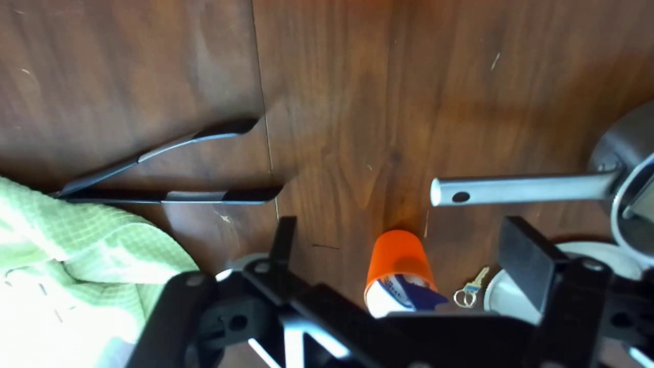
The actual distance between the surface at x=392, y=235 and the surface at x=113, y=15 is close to 355 millimetres.
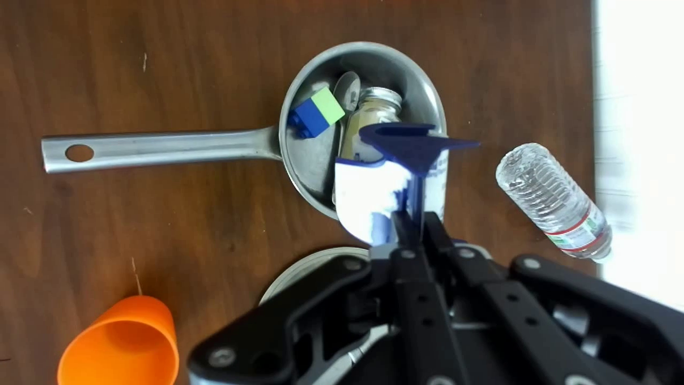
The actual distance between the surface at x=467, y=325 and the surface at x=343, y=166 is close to 100 millimetres.
